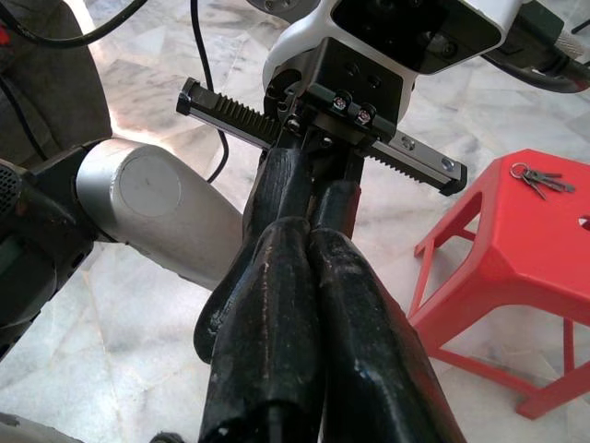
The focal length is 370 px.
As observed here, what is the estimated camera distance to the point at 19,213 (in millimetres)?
230

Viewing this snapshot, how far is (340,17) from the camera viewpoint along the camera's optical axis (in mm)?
128

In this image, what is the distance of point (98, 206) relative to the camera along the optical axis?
27.9 centimetres

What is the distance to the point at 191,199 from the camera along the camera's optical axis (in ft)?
1.050

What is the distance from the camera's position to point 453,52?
12.5 cm

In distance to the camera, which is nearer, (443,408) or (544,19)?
(443,408)

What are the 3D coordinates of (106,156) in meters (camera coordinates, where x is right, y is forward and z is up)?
(-0.143, 0.284, 0.048)

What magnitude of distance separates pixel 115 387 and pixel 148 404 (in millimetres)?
91

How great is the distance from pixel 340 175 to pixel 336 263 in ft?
0.218

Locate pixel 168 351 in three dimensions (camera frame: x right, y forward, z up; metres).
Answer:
(-0.285, 0.848, -0.305)

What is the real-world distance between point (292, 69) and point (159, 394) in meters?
0.847

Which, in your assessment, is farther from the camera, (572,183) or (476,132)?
(476,132)

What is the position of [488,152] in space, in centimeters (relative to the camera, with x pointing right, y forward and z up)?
(57.1, 106.3, 19.2)

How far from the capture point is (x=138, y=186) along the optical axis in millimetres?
288

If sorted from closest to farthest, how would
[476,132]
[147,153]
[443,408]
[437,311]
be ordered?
[443,408], [147,153], [437,311], [476,132]

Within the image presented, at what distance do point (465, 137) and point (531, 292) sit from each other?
2.318 ft

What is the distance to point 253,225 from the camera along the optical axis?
0.118 meters

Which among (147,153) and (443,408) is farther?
(147,153)

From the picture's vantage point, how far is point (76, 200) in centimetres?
27.9

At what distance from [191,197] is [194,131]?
3.135ft

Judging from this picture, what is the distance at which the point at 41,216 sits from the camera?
0.798 feet

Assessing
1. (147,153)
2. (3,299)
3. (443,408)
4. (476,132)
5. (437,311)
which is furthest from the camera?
(476,132)

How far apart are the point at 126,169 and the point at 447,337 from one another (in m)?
0.709
